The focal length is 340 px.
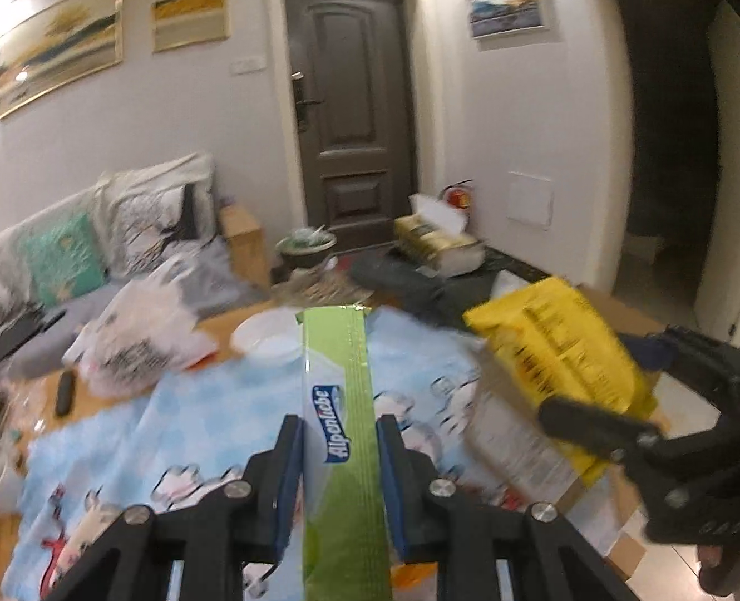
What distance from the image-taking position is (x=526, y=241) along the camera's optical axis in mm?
1840

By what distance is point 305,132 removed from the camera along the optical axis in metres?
1.882

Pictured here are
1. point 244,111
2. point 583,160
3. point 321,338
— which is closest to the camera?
point 321,338

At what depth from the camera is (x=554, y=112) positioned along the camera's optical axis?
4.482ft

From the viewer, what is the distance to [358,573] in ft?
0.273

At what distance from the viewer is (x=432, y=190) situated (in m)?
2.252

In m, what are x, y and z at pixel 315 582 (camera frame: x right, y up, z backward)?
(-0.015, -0.089, -0.080)

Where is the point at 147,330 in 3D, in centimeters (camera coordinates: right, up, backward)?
(-31.9, -3.7, -41.6)

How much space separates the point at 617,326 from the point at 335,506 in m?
0.371

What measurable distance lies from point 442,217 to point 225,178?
1400 millimetres

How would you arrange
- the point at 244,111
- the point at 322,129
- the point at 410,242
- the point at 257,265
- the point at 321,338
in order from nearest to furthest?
the point at 321,338 < the point at 410,242 < the point at 257,265 < the point at 244,111 < the point at 322,129

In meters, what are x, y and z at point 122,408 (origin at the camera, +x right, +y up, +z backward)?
(-0.389, -0.161, -0.413)

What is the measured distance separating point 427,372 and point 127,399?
0.481m

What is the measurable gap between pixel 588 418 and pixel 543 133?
186.8cm

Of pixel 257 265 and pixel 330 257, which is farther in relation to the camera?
pixel 330 257

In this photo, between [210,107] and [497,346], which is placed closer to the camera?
[497,346]

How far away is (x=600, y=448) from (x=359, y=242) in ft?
7.563

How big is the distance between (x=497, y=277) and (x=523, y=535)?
0.576 m

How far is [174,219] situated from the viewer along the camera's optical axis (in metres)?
1.329

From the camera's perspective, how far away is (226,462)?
344 mm

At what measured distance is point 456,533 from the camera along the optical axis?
6.2cm

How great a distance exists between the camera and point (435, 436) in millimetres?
379

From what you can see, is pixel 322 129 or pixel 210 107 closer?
pixel 210 107
